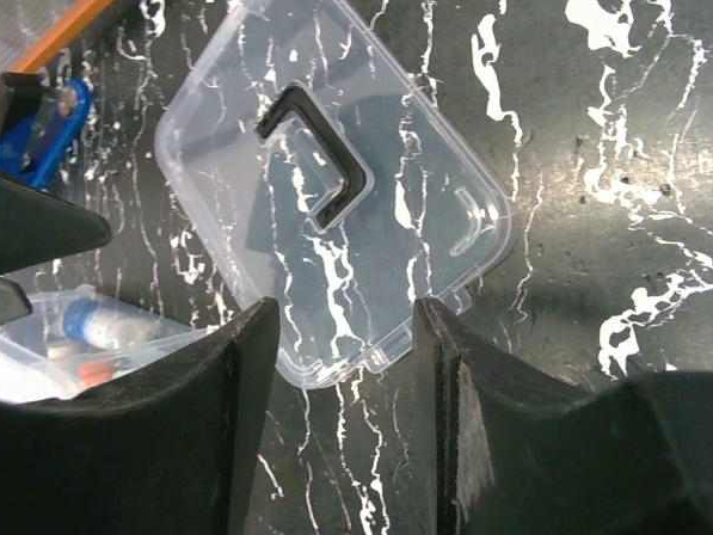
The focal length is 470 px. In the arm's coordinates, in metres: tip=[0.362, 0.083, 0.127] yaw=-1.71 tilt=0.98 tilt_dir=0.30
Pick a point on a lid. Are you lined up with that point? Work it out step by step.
Lid: at (337, 201)
Where the gripper would land if it went straight down: (465, 278)
Gap right in the image ≈ -0.079 m
Gap up in the image ≈ 0.042 m
Image right, in the arm's axes = (cos(yaw), sin(yaw)) = (cos(-1.71), sin(-1.71)) = (-0.139, -0.990)
Image up, in the arm's axes = (-sin(yaw), cos(yaw)) = (0.990, -0.139)
Move = gap right × image right + gap up × image up = -0.079 × (-0.139, -0.990) + 0.042 × (0.990, -0.139) = (0.053, 0.072) m
New position = tip + move = (0.362, 0.083) + (0.053, 0.072) = (0.415, 0.155) m
Distance to move = √(0.053² + 0.072²) = 0.089 m
Lined up (within 0.02 m)? 0.089 ≥ 0.02, so no
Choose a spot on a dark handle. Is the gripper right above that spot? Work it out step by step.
Dark handle: at (294, 99)
Where the gripper would land if it went straight down: (465, 278)
Gap right in the image ≈ -0.108 m
Gap up in the image ≈ 0.106 m
Image right, in the arm's axes = (cos(yaw), sin(yaw)) = (cos(-1.71), sin(-1.71)) = (-0.139, -0.990)
Image up, in the arm's axes = (-sin(yaw), cos(yaw)) = (0.990, -0.139)
Move = gap right × image right + gap up × image up = -0.108 × (-0.139, -0.990) + 0.106 × (0.990, -0.139) = (0.120, 0.092) m
New position = tip + move = (0.362, 0.083) + (0.120, 0.092) = (0.482, 0.175) m
Distance to move = √(0.120² + 0.092²) = 0.151 m
Lined up (within 0.02 m)? 0.151 ≥ 0.02, so no
